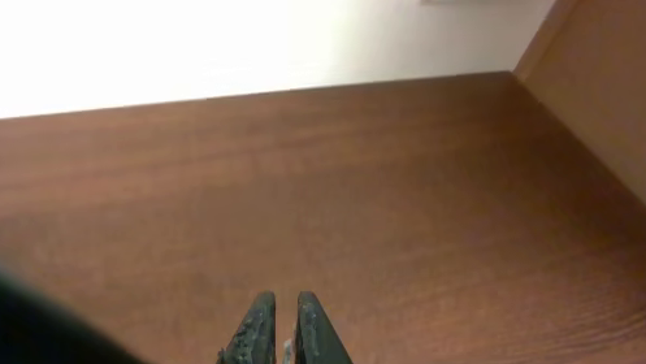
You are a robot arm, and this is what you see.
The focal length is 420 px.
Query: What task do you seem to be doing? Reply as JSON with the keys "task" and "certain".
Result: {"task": "holding the gripper over a mostly bare brown surface; the goal is unclear", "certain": false}
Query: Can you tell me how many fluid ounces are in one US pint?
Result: 16 fluid ounces
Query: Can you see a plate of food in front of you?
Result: No, there is no plate of food in view.
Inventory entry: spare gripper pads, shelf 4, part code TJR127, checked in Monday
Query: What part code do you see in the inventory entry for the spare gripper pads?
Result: The part code for the spare gripper pads is TJR127.
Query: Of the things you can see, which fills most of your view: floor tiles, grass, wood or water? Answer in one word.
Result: Wood
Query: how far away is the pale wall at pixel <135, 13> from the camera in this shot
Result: 43.4 centimeters
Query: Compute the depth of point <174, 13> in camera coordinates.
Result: 45.0 centimeters
